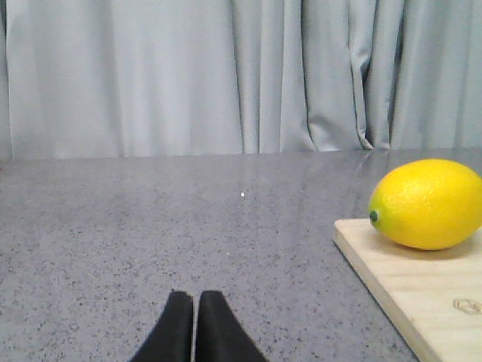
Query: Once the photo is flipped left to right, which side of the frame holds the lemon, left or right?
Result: Left.
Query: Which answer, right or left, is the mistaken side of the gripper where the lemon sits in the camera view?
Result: Left.
